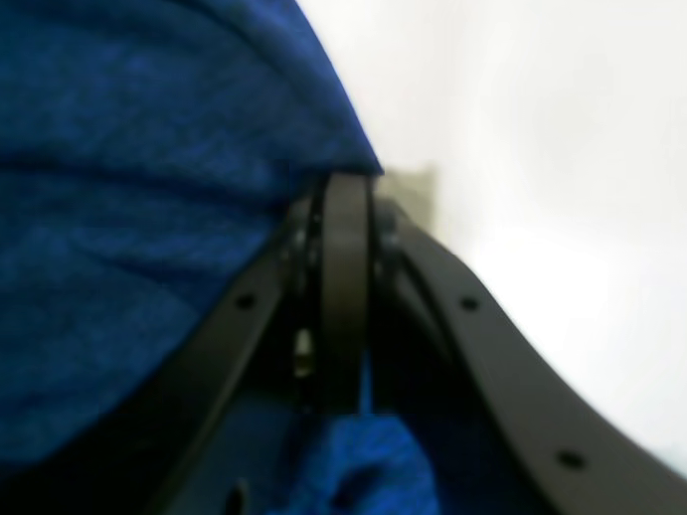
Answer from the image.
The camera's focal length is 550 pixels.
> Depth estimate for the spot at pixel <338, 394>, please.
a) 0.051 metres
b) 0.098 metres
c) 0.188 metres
b)
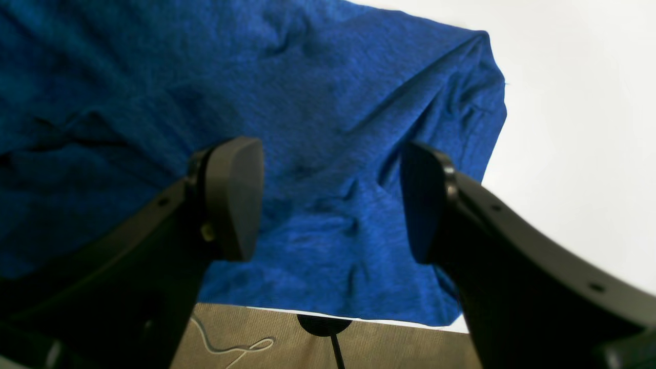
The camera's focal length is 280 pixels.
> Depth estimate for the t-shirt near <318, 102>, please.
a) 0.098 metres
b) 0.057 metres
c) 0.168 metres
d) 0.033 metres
c)
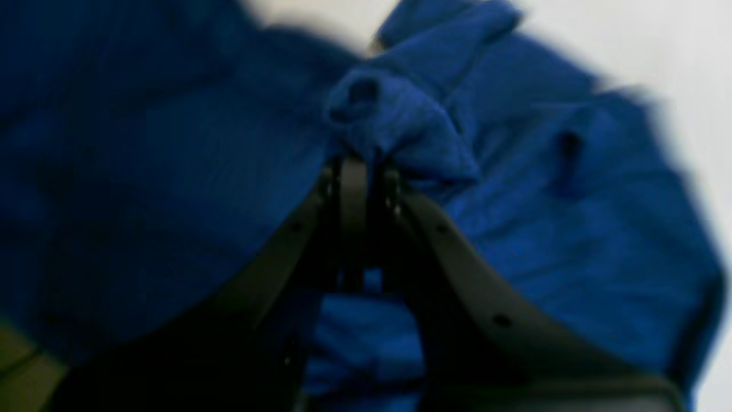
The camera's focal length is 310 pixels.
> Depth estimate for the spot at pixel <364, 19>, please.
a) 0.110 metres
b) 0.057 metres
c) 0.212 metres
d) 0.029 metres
c)
